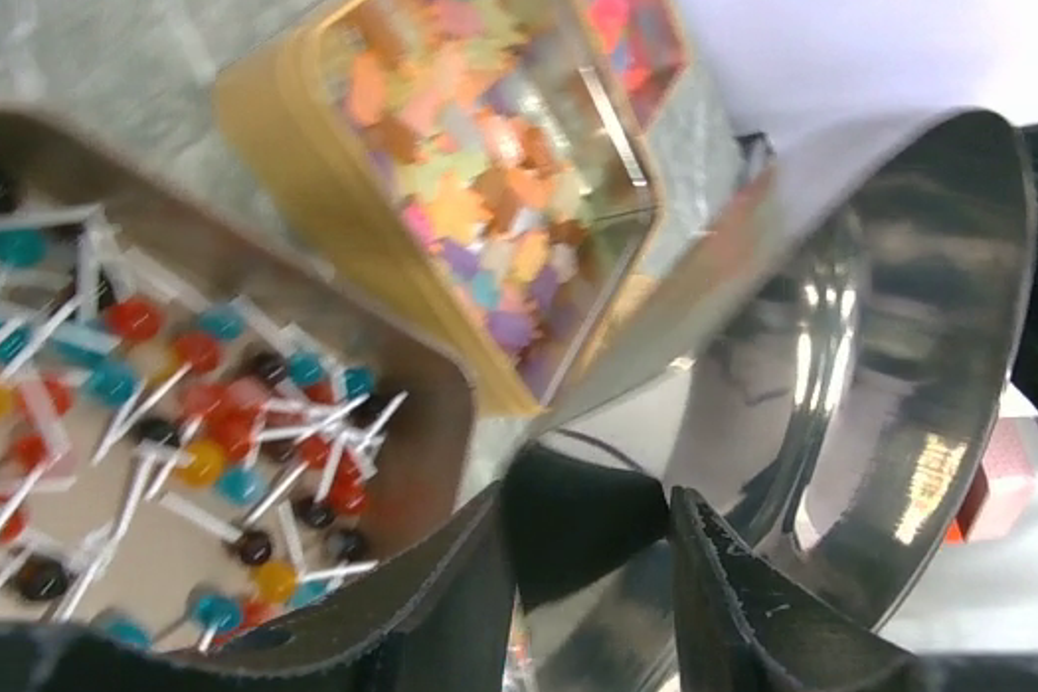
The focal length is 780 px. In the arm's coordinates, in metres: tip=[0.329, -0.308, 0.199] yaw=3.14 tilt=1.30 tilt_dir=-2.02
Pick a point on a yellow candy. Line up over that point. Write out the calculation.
Yellow candy: at (206, 455)
Spot straight below the gripper: (593, 502)
Offset right in the picture ≈ 0.018 m, after correcting for the viewing angle (in raw pixels, the point is left of the landing spot)
Offset up in the picture ≈ 0.021 m
Picture right, in the arm's axes = (cos(yaw), sin(yaw)) = (cos(3.14), sin(3.14)) = (-1.000, 0.002)
Picture up, in the arm's axes = (-sin(yaw), cos(yaw)) = (-0.002, -1.000)
Move = offset right × picture right + offset up × picture up = 0.018 × (-1.000, 0.002) + 0.021 × (-0.002, -1.000) = (-0.018, -0.021) m
New position = tip + move = (0.329, -0.308) + (-0.018, -0.021) = (0.311, -0.329) m
Distance to move = √((-0.018)² + (-0.021)²) = 0.028 m
Lined up already (within 0.02 m)? 0.028 ≥ 0.02, so no
